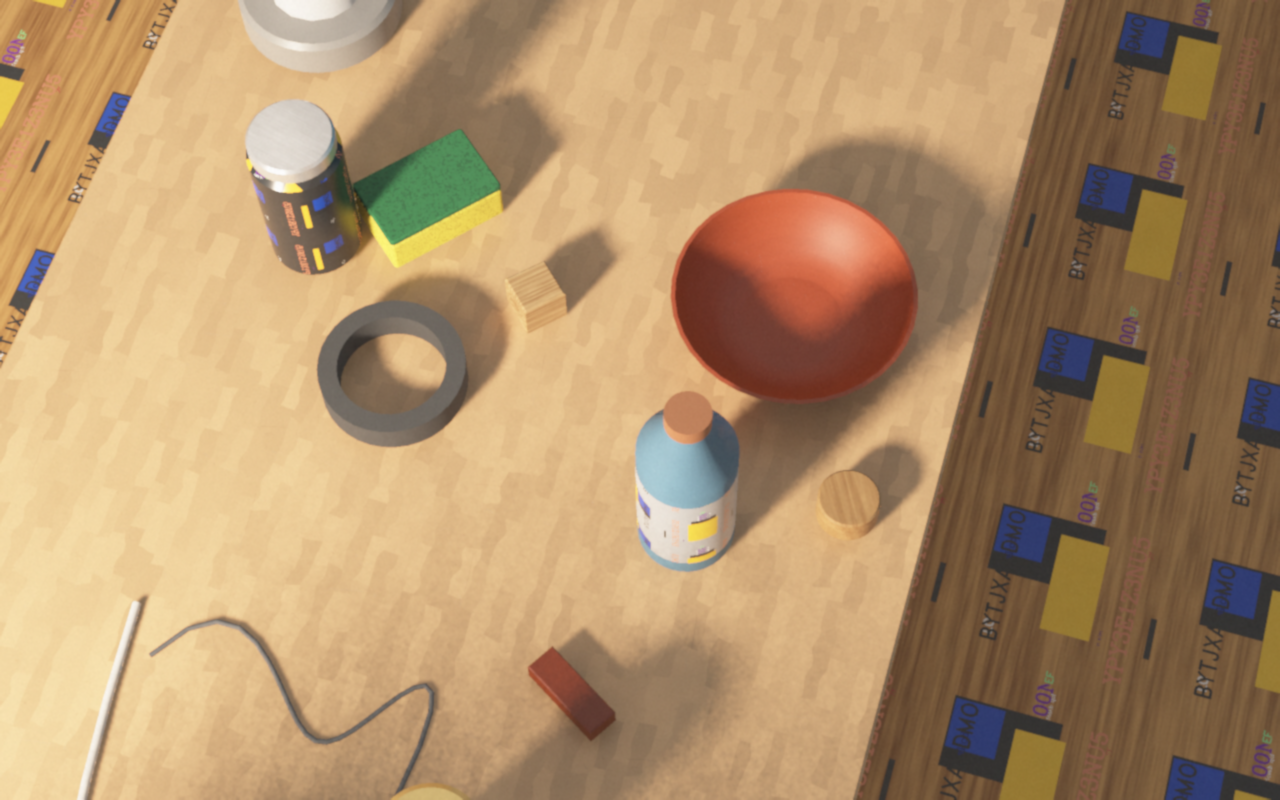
[INFO] 3D distance between the cylinder at (848, 505) and the block at (571, 693): 0.23 metres
[INFO] proximity winner the point at (947, 487) vs the cylinder at (848, 505): the cylinder at (848, 505)
[INFO] distance between the point at (185, 560) and the bowl at (794, 296): 0.46 metres
[INFO] point-to-point distance the point at (209, 625)–the point at (641, 455): 0.32 metres
[INFO] estimated depth of the point at (641, 455): 1.41 metres
[INFO] straight-line distance the point at (246, 24) to the point at (1063, 222): 0.99 metres
[INFO] the block at (571, 693) distance from viewpoint: 1.45 metres
